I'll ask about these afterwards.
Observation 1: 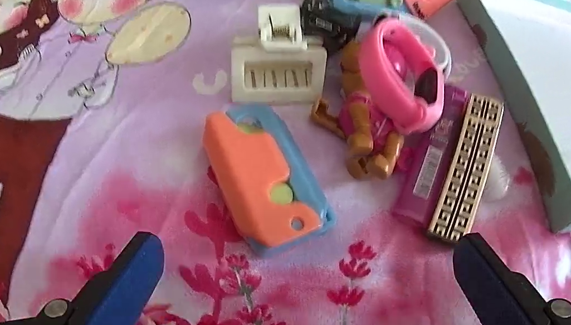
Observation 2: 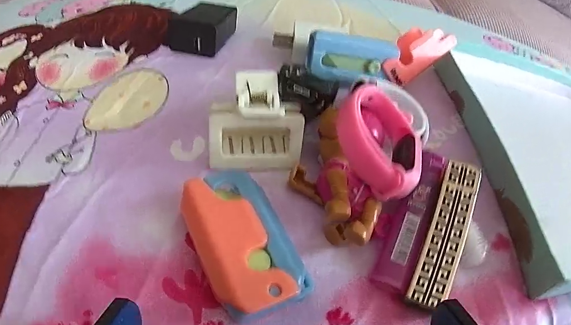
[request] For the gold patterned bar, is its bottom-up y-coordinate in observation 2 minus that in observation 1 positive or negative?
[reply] negative
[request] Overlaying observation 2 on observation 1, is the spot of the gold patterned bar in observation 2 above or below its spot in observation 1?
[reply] below
